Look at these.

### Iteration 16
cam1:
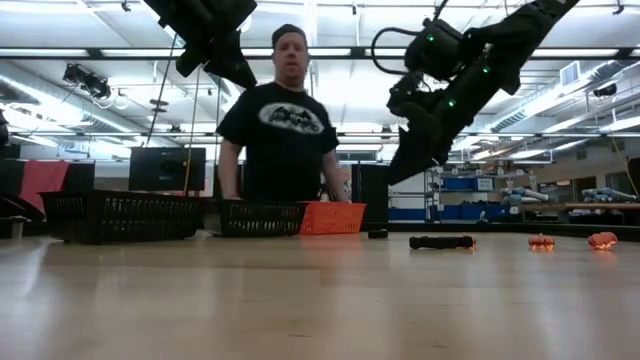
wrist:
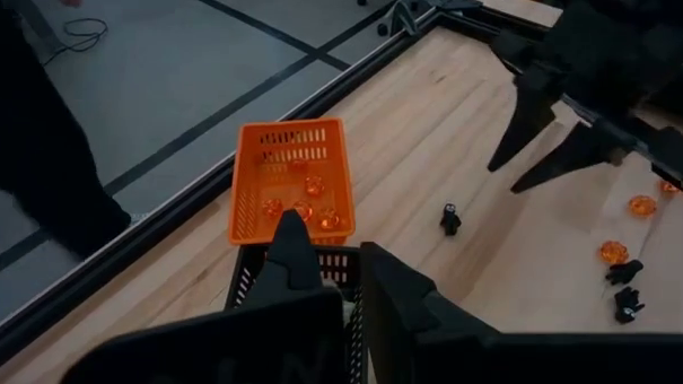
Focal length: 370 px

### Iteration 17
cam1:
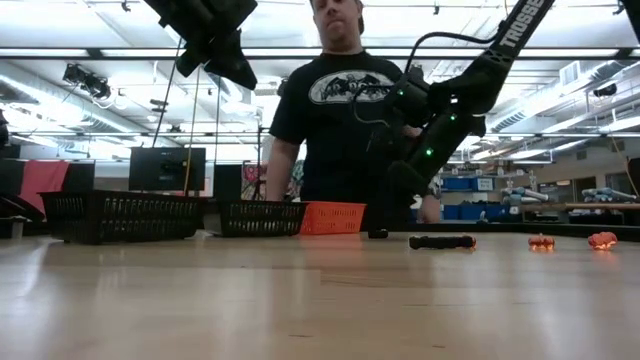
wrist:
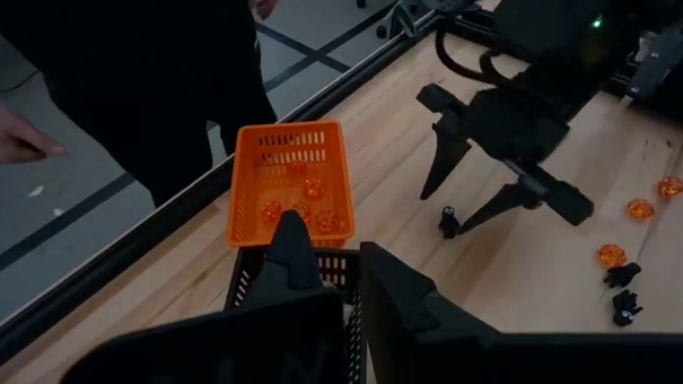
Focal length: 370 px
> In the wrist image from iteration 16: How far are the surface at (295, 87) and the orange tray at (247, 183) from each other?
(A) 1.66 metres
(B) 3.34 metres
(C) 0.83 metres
A
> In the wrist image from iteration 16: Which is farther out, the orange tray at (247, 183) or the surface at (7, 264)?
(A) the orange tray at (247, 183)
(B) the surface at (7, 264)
B
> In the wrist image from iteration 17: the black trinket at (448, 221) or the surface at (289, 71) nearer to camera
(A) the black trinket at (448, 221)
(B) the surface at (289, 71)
A
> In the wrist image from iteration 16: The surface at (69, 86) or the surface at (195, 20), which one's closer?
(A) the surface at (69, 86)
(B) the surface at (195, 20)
A
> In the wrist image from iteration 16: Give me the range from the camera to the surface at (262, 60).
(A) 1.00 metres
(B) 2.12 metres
B
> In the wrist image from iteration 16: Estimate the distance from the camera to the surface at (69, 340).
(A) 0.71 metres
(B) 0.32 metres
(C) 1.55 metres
B
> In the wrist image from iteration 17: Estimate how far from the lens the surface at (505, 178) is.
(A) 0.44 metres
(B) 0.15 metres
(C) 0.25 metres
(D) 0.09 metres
A
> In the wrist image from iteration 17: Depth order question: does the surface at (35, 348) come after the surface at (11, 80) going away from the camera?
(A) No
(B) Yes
A
